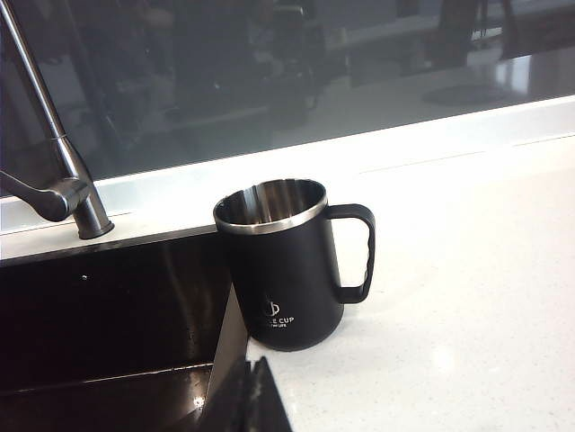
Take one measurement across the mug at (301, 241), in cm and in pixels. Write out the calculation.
Physical size ≈ 12.7 cm
Opposite edges: (283, 179), (328, 335)
Size in the image = √((328 - 283)² + (335 - 179)²) = 162 px
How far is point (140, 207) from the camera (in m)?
0.64
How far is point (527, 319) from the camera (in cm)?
30.1
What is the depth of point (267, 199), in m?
0.34
